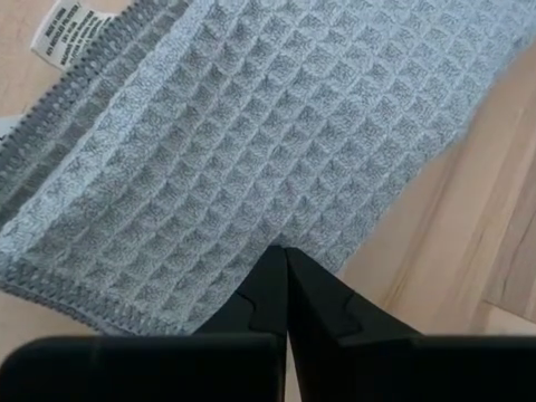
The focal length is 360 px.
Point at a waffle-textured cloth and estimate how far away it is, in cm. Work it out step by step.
Position in the image: (242, 123)
Endpoints: (111, 23), (350, 255)
Apparent size = √((350 - 111)² + (255 - 23)²) = 333 px
Physical size ≈ 9.0 cm
Distance from the camera = focal length · physical size / apparent size = 360 · 9.0 / 333 = 9.7 cm
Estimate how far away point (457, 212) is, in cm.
10.0
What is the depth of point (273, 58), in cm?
10.2
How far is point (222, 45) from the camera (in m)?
0.098
